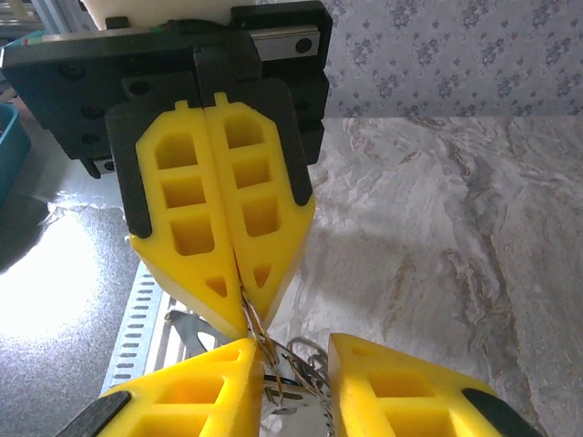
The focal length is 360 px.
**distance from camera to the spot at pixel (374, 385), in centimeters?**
around 7.2 centimeters

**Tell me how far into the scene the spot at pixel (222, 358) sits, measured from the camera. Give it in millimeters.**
around 79 millimeters

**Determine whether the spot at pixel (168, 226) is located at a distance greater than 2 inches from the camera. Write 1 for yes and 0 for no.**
1

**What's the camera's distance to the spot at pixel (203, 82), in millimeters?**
around 103 millimeters

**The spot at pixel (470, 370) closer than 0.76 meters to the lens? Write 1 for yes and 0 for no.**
1

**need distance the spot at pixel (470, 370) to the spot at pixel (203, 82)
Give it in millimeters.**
around 392 millimeters

